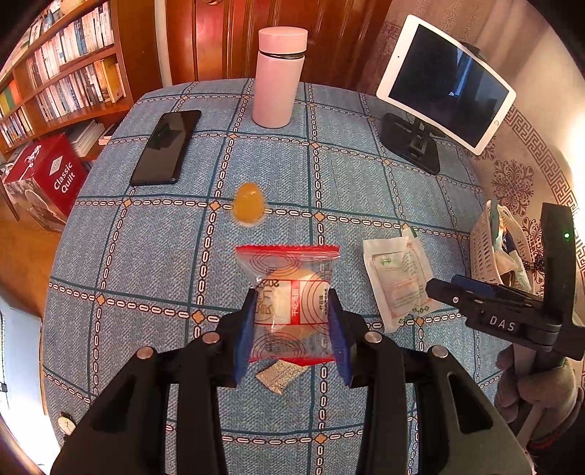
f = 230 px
Question: The dark phone at (166, 148) and the white pouch at (397, 279): distance?
Answer: roughly 0.356 m

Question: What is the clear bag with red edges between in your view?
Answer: Your two black gripper fingers

Question: I need to know which is nearer the camera, the orange jelly at (248, 202) or the small silver sachet at (281, 373).
Answer: the small silver sachet

Question: Which is farther from the spot the photo was taken from, the dark phone at (166, 148) or the white pouch at (397, 279)?
Answer: the dark phone

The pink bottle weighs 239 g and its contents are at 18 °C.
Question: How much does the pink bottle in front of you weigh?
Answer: 239 g

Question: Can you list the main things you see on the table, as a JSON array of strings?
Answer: ["black phone-like object", "pink bottle", "screen on a black stand", "orange translucent item", "clear bag with red edges", "white packet", "small pale sachet", "basket"]

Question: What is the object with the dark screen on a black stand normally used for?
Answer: Displaying images or information

